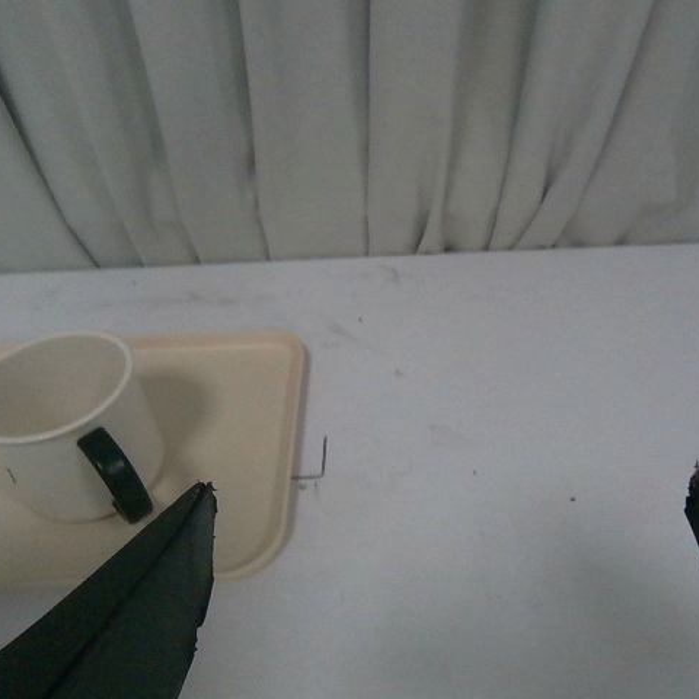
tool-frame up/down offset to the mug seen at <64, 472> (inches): 5.8 down
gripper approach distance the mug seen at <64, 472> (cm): 16.8
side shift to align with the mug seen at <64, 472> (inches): 7.2 to the left
